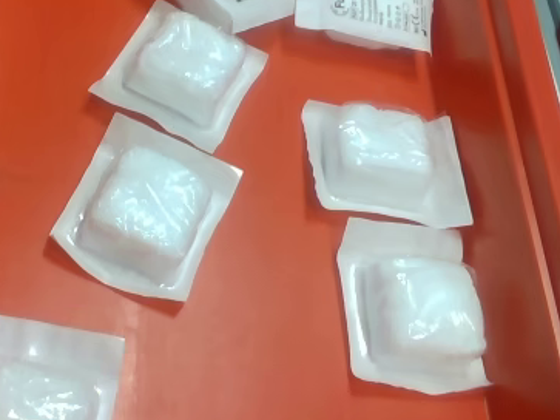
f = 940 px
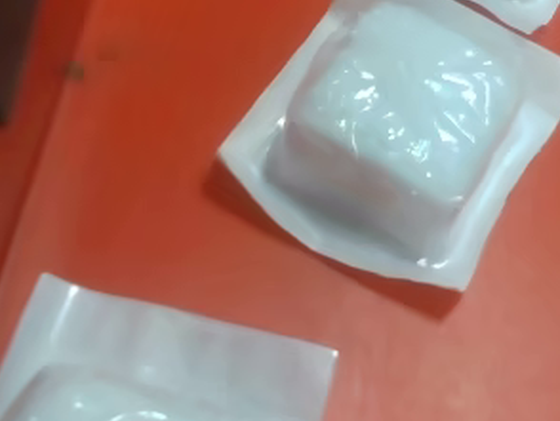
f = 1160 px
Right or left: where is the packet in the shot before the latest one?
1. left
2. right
1.
